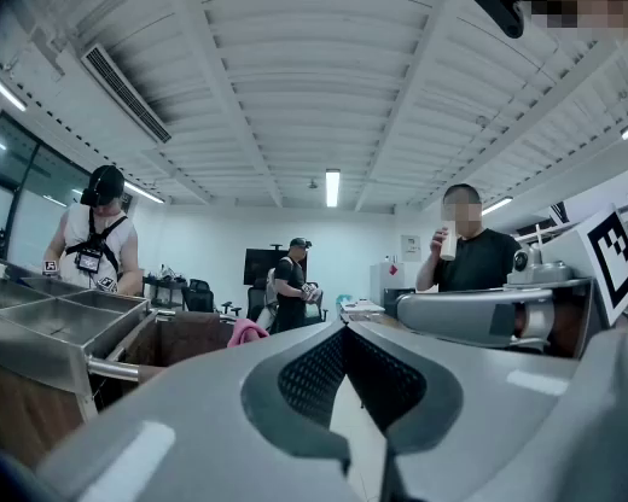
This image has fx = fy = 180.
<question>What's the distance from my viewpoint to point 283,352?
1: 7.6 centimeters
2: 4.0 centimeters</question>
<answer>1</answer>
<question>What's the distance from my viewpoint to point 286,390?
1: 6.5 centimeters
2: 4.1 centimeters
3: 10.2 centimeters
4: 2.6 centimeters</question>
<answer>1</answer>
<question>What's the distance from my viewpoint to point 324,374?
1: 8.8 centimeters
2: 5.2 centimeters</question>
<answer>1</answer>
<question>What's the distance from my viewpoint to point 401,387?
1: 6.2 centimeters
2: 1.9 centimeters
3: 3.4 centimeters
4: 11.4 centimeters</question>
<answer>1</answer>
